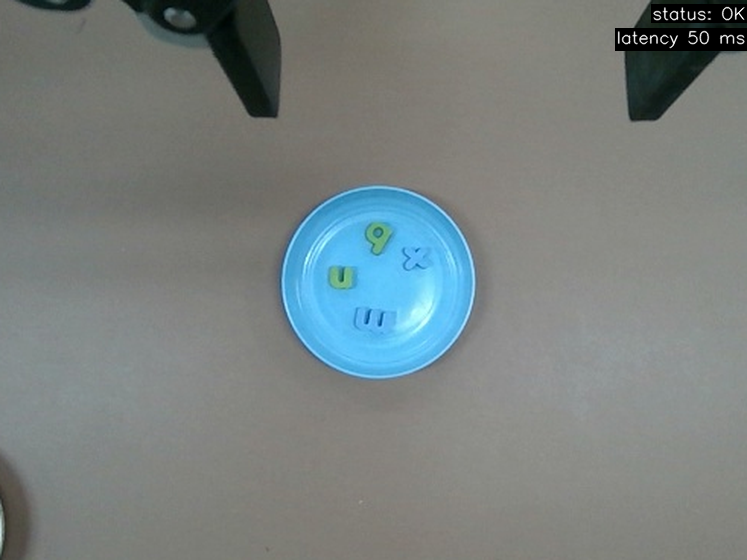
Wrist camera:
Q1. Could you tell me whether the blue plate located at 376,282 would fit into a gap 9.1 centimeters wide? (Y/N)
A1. N

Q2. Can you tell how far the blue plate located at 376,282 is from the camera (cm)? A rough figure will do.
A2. The camera is 63 centimeters from the blue plate located at 376,282.

